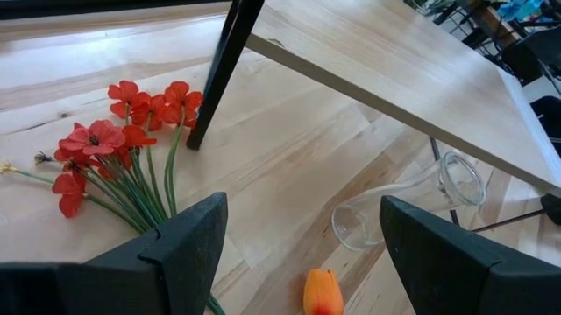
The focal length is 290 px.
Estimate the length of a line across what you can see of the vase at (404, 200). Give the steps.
True size ~ 15.4 cm
Opposite edges: (332, 228), (477, 173)
Apparent size = sqrt((477 - 332)**2 + (228 - 173)**2) = 155 px
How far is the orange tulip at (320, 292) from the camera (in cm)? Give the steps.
True size ~ 3.2 cm
Opposite edges: (304, 292), (340, 292)
Apparent size = 340 - 304 = 36 px
Depth = focal length * true size / apparent size = 290 * 3.2 / 36 = 25.8 cm
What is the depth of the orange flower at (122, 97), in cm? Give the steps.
True size ~ 3.4 cm
Opposite edges: (109, 107), (138, 86)
Apparent size = sqrt((138 - 109)**2 + (107 - 86)**2) = 36 px
Depth = focal length * true size / apparent size = 290 * 3.4 / 36 = 27.4 cm
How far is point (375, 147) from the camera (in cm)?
42.7
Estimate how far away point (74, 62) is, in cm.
27.3
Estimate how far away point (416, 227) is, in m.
0.083
